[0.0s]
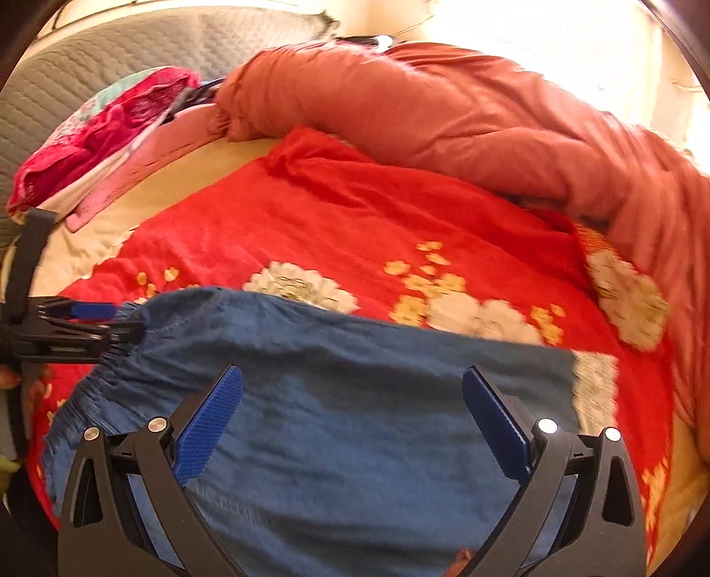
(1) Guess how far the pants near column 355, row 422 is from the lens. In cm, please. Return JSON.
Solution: {"answer_cm": 17.1}
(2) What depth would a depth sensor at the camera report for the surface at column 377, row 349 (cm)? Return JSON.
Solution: {"answer_cm": 19.6}
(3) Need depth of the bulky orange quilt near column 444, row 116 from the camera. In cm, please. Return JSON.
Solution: {"answer_cm": 33.9}
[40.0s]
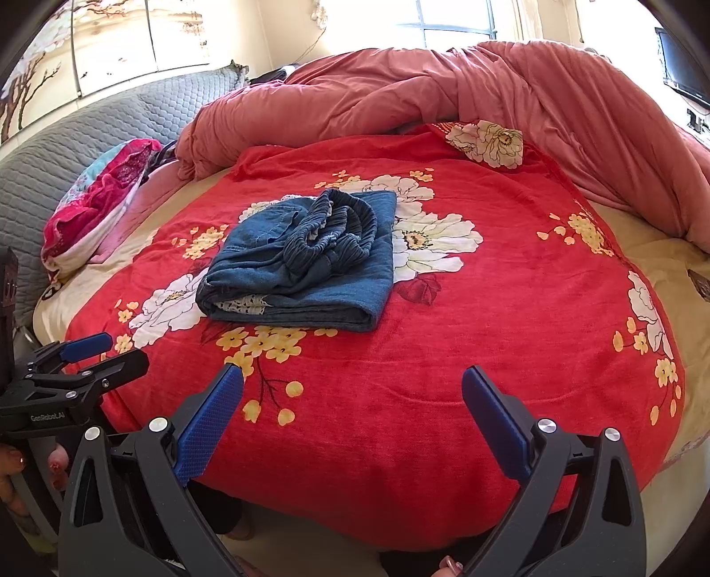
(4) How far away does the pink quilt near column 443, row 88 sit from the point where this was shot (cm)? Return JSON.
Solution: {"answer_cm": 43.5}
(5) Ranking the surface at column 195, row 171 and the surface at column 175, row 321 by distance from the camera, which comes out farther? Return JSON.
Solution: {"answer": "surface at column 195, row 171"}
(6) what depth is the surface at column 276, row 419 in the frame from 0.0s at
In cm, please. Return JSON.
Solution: {"answer_cm": 16.3}
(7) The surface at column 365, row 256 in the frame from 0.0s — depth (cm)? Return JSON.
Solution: {"answer_cm": 29.8}
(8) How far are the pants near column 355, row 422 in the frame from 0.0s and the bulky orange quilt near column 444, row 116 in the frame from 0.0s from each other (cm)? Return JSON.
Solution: {"answer_cm": 42.3}
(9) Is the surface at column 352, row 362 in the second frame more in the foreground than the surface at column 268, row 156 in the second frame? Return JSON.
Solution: {"answer": true}
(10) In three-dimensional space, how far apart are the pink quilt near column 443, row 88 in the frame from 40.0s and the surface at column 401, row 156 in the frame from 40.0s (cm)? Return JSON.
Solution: {"answer_cm": 19.1}
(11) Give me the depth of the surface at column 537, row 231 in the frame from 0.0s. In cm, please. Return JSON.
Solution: {"answer_cm": 30.5}
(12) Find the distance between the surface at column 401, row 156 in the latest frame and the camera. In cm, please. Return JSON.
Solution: {"answer_cm": 51.0}
